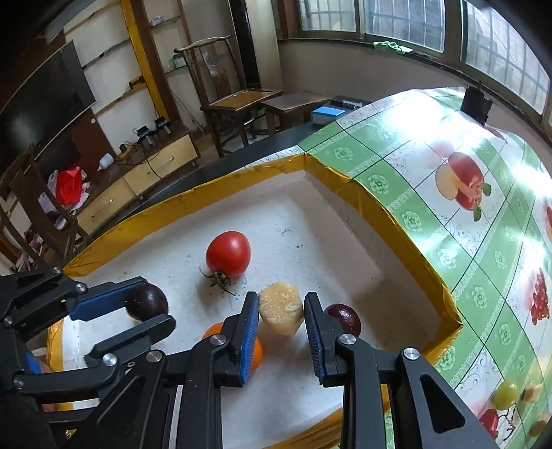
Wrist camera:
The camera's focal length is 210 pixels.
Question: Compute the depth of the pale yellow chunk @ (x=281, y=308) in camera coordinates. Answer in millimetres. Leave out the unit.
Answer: 113

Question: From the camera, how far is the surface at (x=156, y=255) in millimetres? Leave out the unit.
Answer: 171

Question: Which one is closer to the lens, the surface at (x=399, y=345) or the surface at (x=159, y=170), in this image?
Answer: surface at (x=399, y=345)

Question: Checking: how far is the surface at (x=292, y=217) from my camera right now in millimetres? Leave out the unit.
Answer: 179

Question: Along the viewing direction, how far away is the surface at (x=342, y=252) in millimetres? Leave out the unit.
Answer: 158

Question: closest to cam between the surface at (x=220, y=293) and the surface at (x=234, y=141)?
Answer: surface at (x=220, y=293)

